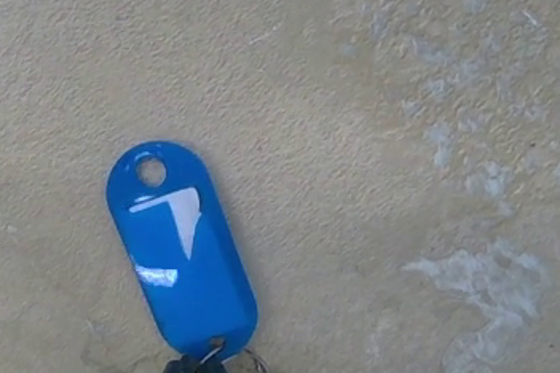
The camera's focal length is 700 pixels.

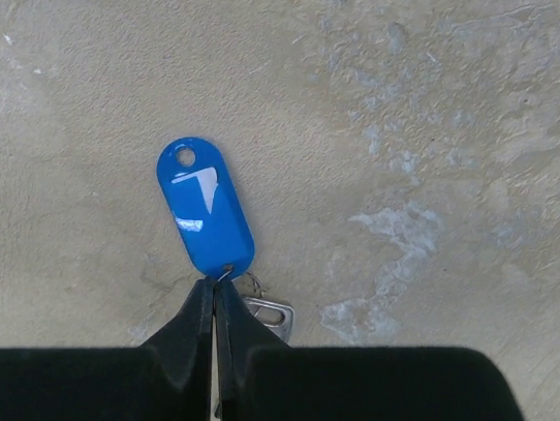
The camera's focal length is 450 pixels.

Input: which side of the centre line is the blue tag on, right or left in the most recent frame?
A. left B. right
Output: A
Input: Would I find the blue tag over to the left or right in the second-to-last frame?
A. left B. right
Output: A
